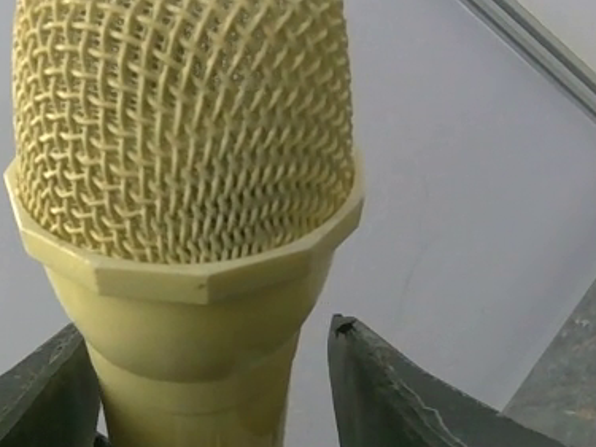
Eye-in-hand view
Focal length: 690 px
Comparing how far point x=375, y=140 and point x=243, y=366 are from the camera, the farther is point x=375, y=140.
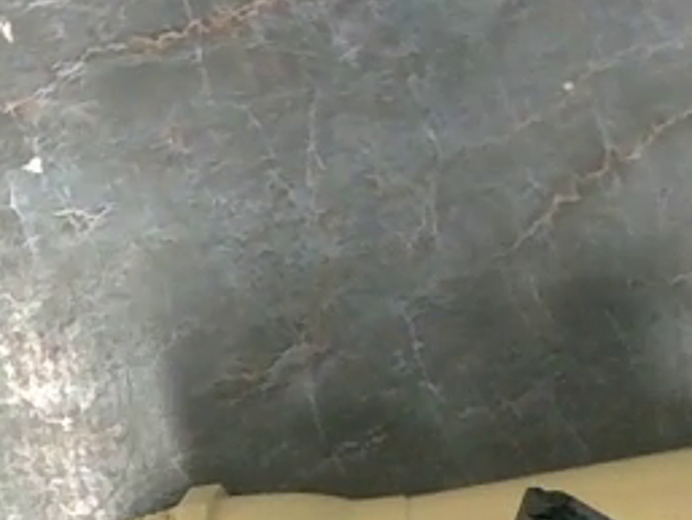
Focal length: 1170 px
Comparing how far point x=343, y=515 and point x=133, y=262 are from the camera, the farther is point x=133, y=262.
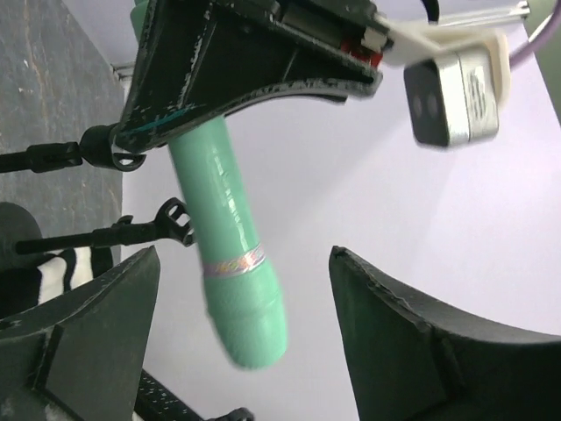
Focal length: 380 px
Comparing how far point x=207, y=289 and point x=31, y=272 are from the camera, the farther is point x=31, y=272.
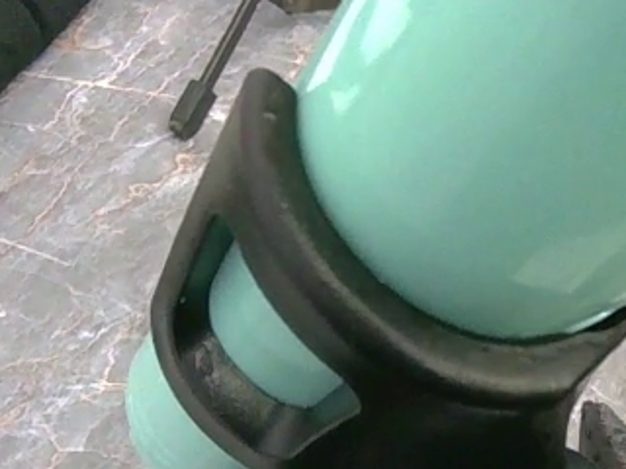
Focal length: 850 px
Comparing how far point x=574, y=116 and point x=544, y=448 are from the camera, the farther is point x=544, y=448.
